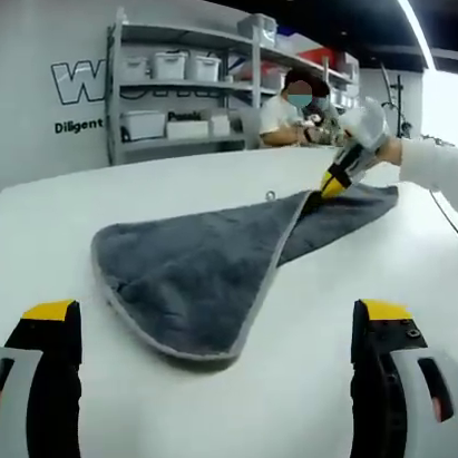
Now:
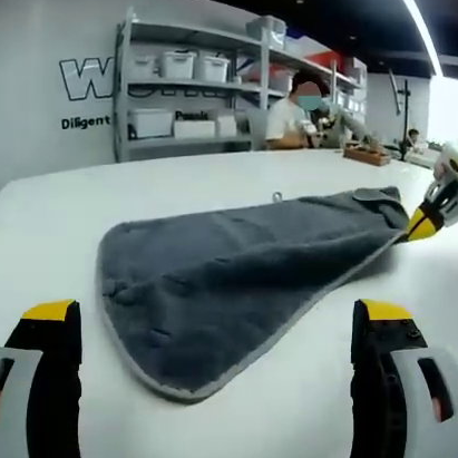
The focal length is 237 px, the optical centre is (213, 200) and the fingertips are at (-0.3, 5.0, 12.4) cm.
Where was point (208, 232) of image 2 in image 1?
[202, 233]
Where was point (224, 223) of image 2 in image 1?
[217, 223]
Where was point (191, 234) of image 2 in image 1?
[184, 235]
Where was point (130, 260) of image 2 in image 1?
[124, 261]
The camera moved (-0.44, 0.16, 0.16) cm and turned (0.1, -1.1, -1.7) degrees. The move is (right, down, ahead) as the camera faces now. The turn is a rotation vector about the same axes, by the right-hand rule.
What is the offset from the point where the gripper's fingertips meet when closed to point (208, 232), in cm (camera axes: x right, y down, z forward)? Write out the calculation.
In image 1: (202, 233)
Lens distortion: small
Corrected for the turn = (202, 233) rotated by (-0.1, 1.1, 1.7) degrees = (206, 233)
Shift in x = 206 - 208 = -2 px, too small to triangulate
Estimated depth ≈ 35.6 cm
Right of the camera = (x - centre x) * depth / focal length = (208 - 213) * 35.6 / 237 = -0.8 cm
Down from the camera = (y - centre y) * depth / focal length = (232 - 200) * 35.6 / 237 = 4.8 cm
From the fingertips = (right, down, depth) - fingertips = (-0.8, 4.8, 35.6) - (-0.3, 5.0, 12.4) = (-0.5, -0.2, 23.2) cm
Between the fingers? no
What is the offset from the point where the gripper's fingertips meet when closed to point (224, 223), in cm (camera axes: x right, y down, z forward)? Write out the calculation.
In image 1: (217, 223)
Lens distortion: small
Corrected for the turn = (217, 223) rotated by (-0.1, 1.1, 1.7) degrees = (221, 224)
Shift in x = 221 - 224 = -3 px, too small to triangulate
Estimated depth ≈ 38.6 cm
Right of the camera = (x - centre x) * depth / focal length = (224 - 213) * 38.6 / 237 = 1.8 cm
Down from the camera = (y - centre y) * depth / focal length = (223 - 200) * 38.6 / 237 = 3.7 cm
From the fingertips = (right, down, depth) - fingertips = (1.8, 3.7, 38.6) - (-0.3, 5.0, 12.4) = (2.1, -1.3, 26.2) cm
Between the fingers? no
